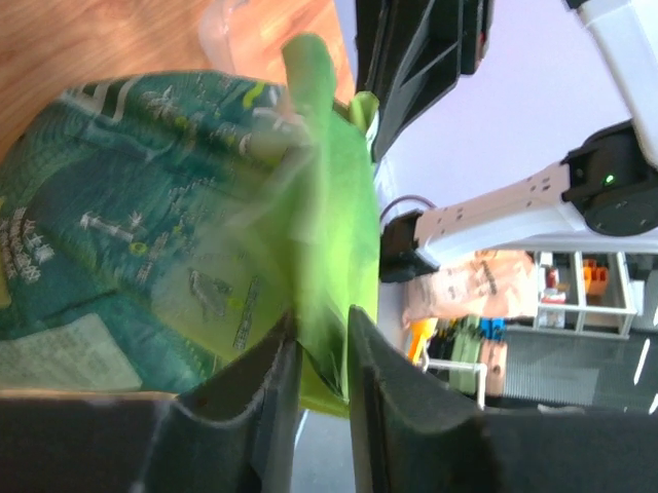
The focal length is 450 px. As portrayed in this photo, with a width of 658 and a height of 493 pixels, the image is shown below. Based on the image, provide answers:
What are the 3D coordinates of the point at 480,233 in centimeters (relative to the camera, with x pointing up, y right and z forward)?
(1.5, 17.9, 52.6)

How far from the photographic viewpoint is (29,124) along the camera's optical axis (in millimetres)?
258

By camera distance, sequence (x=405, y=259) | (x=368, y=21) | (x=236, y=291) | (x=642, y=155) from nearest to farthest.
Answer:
1. (x=236, y=291)
2. (x=368, y=21)
3. (x=642, y=155)
4. (x=405, y=259)

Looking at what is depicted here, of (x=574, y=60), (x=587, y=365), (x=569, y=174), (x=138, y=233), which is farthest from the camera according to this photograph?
(x=587, y=365)

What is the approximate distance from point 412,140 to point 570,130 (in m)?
0.273

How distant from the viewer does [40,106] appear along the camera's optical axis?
26.5cm

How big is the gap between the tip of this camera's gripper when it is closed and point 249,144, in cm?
6.6

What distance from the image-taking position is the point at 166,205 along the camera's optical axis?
0.588ft

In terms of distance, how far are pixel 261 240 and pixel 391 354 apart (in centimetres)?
6.8

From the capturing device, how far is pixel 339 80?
2.250 ft

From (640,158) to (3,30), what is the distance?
491mm

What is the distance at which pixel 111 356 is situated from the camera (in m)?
0.168

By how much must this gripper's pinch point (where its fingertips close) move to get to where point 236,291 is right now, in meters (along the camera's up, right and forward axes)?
(0.003, -0.029, 0.005)

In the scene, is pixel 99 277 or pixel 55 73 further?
pixel 55 73

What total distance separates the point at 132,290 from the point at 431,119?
29.64 inches

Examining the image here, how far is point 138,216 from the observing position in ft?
0.586

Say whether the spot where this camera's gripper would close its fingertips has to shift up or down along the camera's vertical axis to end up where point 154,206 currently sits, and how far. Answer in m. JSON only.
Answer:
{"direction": "up", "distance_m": 0.035}

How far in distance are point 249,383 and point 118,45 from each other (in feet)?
1.035

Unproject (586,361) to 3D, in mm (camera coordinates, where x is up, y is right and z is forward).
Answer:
(-900, 2020, 3464)

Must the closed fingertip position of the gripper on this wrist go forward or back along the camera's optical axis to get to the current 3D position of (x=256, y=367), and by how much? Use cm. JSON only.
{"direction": "back", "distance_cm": 5.4}

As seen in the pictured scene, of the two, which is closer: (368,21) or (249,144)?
(249,144)

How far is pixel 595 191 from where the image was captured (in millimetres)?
423

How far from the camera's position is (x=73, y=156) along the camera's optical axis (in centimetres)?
20.7

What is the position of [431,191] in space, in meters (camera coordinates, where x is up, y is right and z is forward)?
(0.116, 0.216, 0.944)

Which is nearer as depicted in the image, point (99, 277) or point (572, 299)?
point (99, 277)

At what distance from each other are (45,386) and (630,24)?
38.8 centimetres

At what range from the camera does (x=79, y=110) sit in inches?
8.86
